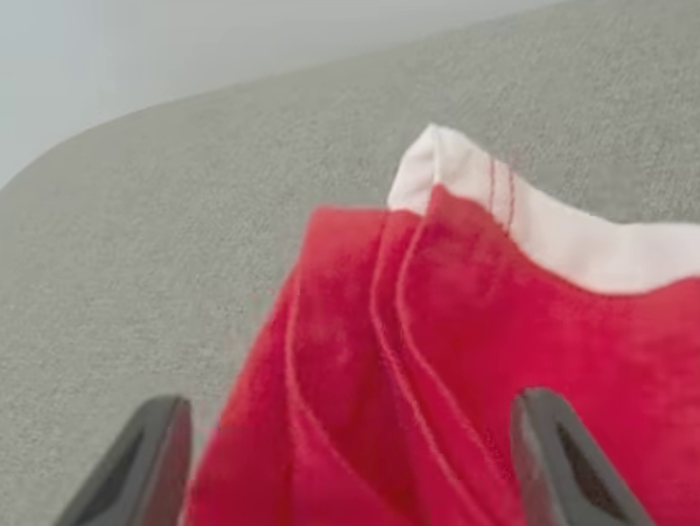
1. Using depth, how far is the spot at pixel x=590, y=28 from the spot at pixel x=78, y=454? Roughly is fine.
~10 inches
2. I'd like the distance from the camera to the spot at pixel x=167, y=12. Roughly is fine.
~25 inches
3. Tell me the distance from the camera to the spot at pixel x=649, y=99. Roughly is fine.
~11 inches
4. hey which is further back, the spot at pixel x=78, y=454 or the spot at pixel x=658, y=134
the spot at pixel x=78, y=454
5. Distance of the spot at pixel x=66, y=89 relative to the spot at pixel x=649, y=99? Roughly is fine.
~24 inches
6. Under 20 inches from the camera, the spot at pixel x=66, y=89? Reply YES or NO.
NO
7. Depth to the spot at pixel x=590, y=28, please. Roughly is fine.
~13 inches
8. I need to know: is the spot at pixel x=224, y=259 over 20 inches from the camera? Reply YES or NO.
NO
